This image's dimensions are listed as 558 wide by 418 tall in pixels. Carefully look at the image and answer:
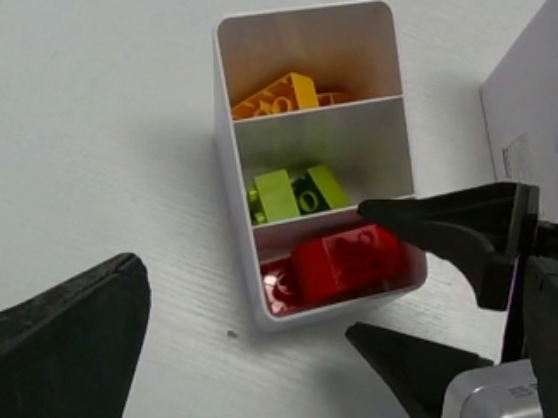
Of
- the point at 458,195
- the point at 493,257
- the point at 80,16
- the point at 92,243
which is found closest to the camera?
the point at 493,257

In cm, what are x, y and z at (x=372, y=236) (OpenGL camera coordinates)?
(5.4, -1.6, -38.3)

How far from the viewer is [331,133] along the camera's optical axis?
387mm

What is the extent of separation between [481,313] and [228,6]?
282 millimetres

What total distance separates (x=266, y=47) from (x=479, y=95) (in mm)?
200

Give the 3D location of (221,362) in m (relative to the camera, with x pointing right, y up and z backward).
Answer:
(-0.034, -0.094, -0.422)

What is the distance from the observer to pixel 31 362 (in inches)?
4.05

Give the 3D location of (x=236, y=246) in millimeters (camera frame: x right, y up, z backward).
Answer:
(-26, -24, -443)

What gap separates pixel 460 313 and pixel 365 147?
0.429 feet

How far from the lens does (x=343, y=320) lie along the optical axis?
1.431ft

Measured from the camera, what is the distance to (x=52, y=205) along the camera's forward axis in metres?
0.44

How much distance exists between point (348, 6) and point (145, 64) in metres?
0.18

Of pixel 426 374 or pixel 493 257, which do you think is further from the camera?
pixel 426 374

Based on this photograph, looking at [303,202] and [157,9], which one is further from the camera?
[157,9]

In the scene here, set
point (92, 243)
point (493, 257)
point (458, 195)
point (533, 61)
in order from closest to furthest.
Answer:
point (493, 257)
point (458, 195)
point (533, 61)
point (92, 243)

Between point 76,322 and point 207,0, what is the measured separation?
41.2 cm

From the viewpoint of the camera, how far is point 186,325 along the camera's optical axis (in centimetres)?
42.6

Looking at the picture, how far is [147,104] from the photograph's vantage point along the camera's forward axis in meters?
0.47

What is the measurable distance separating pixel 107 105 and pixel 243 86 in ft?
0.35

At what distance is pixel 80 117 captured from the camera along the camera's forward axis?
45.8 cm

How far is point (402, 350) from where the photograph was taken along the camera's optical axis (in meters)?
0.34

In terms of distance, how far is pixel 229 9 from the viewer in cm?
49.3

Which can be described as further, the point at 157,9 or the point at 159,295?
the point at 157,9
